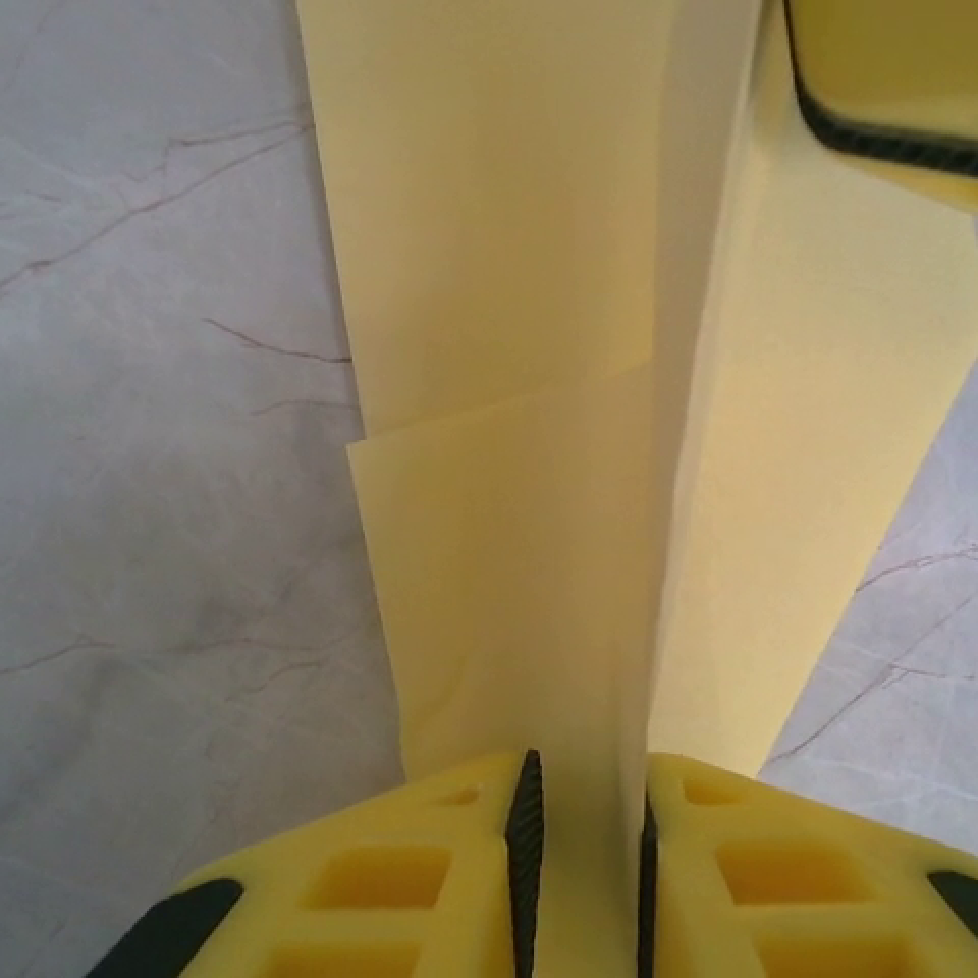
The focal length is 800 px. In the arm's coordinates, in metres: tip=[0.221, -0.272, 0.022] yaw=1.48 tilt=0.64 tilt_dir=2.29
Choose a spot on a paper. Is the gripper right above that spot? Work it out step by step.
Paper: at (526, 386)
Where the gripper would land: (582, 794)
Error right in the image ≈ -0.006 m
Error up in the image ≈ 0.047 m
Image right, in the arm's axes = (cos(yaw), sin(yaw)) = (cos(1.48), sin(1.48)) = (0.091, 0.996)
Image up, in the arm's axes = (-sin(yaw), cos(yaw)) = (-0.996, 0.091)
Move = error right × image right + error up × image up = -0.006 × (0.091, 0.996) + 0.047 × (-0.996, 0.091) = (-0.047, -0.002) m
Goal = tip + move = (0.221, -0.272) + (-0.047, -0.002) = (0.174, -0.274) m
Distance to move = √((-0.047)² + (-0.002)²) = 0.047 m
Lined up (within 0.02 m)? 0.047 ≥ 0.02, so no
